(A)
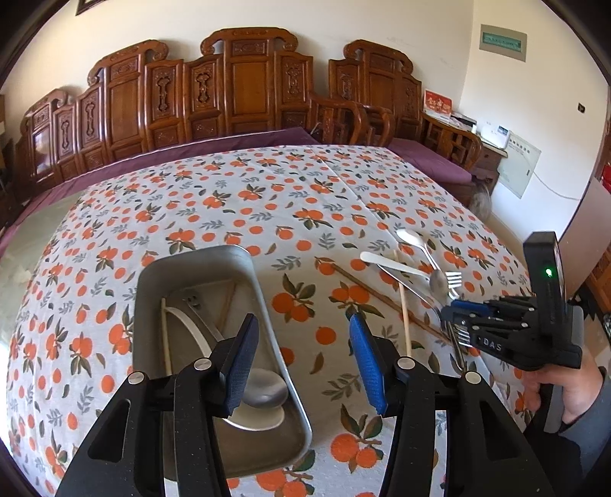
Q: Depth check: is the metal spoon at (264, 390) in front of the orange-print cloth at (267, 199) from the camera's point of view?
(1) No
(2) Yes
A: 2
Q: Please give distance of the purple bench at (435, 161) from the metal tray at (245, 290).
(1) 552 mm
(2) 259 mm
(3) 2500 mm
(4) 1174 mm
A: 4
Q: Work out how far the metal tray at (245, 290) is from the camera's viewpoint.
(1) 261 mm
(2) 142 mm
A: 1
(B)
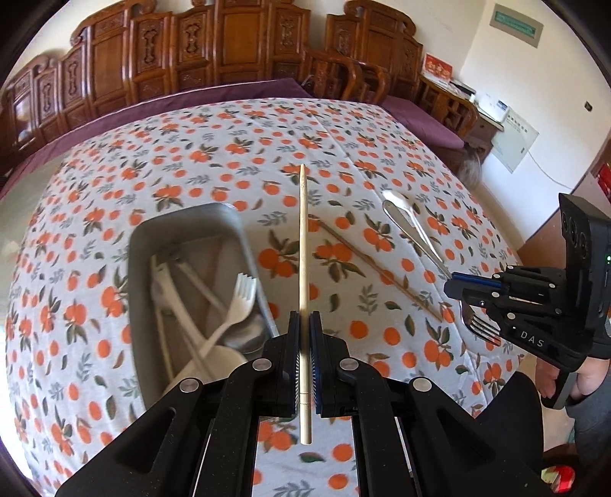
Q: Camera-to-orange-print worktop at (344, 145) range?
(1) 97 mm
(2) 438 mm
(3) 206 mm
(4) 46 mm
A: 2
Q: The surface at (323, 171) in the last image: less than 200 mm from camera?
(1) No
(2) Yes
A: 1
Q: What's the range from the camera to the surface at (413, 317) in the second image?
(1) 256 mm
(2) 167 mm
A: 1
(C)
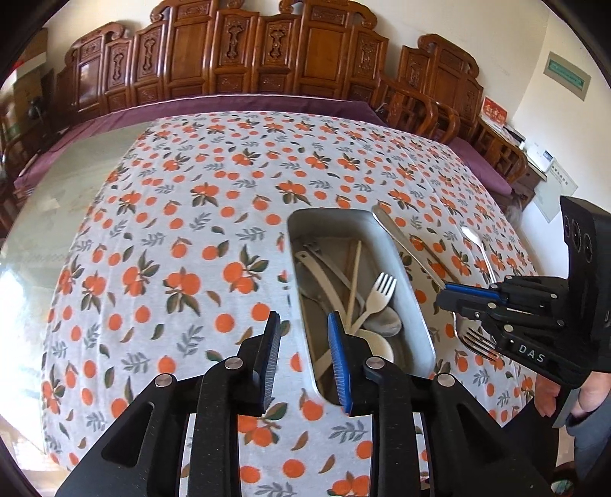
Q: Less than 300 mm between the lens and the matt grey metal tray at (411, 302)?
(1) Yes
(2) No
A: 1
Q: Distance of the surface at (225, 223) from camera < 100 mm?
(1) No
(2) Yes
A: 1
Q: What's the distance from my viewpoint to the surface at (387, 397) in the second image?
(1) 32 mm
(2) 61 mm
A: 2
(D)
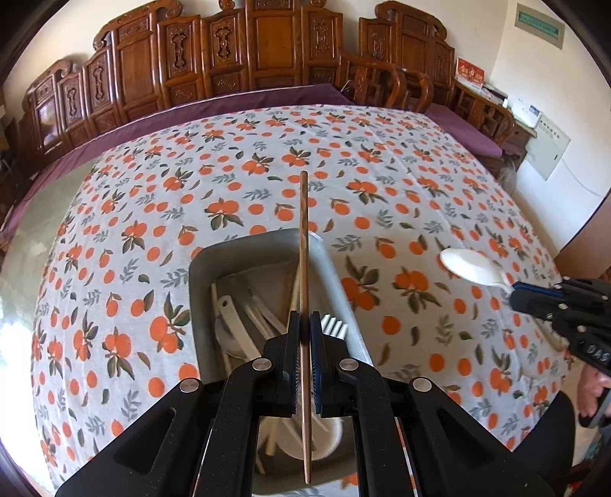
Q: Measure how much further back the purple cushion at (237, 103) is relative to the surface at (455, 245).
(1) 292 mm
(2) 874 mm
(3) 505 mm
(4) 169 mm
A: 3
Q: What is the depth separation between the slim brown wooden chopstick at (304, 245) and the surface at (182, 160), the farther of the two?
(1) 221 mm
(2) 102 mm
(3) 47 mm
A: 1
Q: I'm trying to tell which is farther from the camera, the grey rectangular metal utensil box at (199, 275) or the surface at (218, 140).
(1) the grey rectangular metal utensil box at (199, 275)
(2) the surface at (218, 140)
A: 2
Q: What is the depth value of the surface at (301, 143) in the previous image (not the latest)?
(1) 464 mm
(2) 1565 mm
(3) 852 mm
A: 1
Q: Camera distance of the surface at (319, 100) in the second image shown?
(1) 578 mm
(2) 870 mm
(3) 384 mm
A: 1
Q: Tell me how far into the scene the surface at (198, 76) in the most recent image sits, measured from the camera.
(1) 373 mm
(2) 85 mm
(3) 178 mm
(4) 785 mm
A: 4
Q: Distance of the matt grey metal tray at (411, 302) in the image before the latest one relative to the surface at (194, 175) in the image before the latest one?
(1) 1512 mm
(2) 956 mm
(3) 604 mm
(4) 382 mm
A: 4
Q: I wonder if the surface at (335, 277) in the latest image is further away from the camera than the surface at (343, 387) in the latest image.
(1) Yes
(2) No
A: 1
